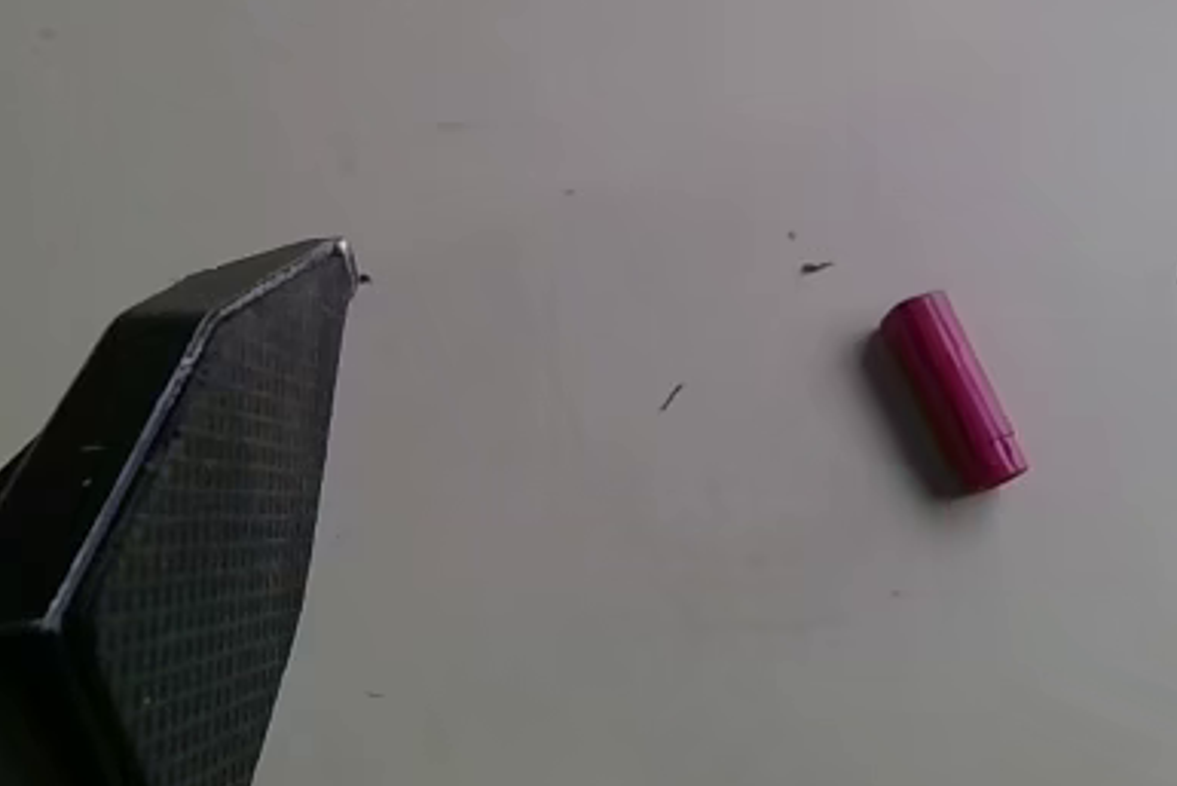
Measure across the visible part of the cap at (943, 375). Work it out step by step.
True size ≈ 3.4 cm
Opposite edges: (905, 300), (1000, 484)
Apparent size = √((1000 − 905)² + (484 − 300)²) = 207 px
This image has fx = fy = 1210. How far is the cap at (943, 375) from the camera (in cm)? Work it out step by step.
Distance = focal length × true size / apparent size = 1210 × 3.4 / 207 = 19.9 cm
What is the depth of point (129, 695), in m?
0.061
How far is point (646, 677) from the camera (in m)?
0.176
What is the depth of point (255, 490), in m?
0.078
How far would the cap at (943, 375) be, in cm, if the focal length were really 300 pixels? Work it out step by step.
Distance = focal length × true size / apparent size = 300 × 3.4 / 207 = 4.9 cm
